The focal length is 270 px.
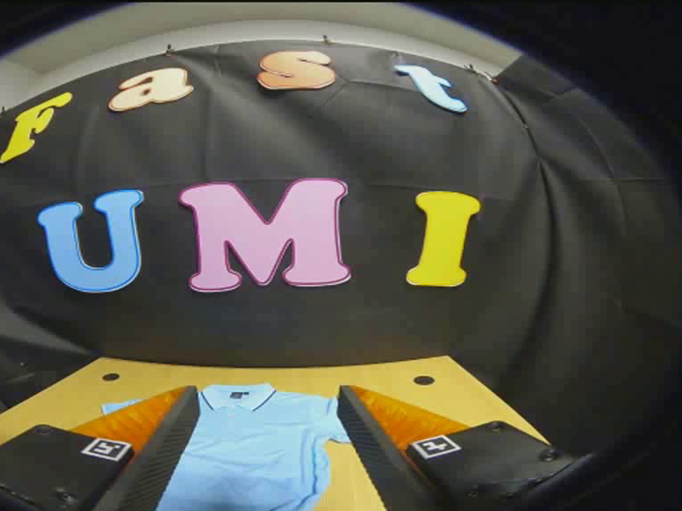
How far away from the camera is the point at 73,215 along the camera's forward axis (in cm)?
41.3

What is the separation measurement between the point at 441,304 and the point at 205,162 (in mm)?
715

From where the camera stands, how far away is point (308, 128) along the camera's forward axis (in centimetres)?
50.4

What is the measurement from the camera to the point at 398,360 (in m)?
0.765

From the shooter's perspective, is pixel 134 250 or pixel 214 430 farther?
pixel 134 250

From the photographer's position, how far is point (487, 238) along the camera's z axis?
26.78 inches

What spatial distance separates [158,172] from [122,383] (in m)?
0.637

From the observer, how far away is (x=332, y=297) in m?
0.647

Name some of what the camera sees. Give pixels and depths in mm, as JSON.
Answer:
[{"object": "shirt", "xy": [250, 458], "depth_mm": 324}]

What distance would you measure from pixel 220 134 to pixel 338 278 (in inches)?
17.71

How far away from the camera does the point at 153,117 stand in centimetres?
41.3

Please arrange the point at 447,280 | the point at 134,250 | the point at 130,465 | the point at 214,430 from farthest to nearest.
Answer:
1. the point at 447,280
2. the point at 134,250
3. the point at 214,430
4. the point at 130,465

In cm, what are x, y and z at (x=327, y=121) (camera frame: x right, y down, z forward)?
(-0.3, -32.6, 50.7)

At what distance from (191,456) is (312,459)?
0.737ft

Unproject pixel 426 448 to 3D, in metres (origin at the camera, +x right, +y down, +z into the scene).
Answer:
(0.038, 0.071, 0.066)

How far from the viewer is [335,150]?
1.744 feet

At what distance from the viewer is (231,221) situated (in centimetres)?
53.3

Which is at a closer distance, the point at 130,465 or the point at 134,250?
the point at 130,465
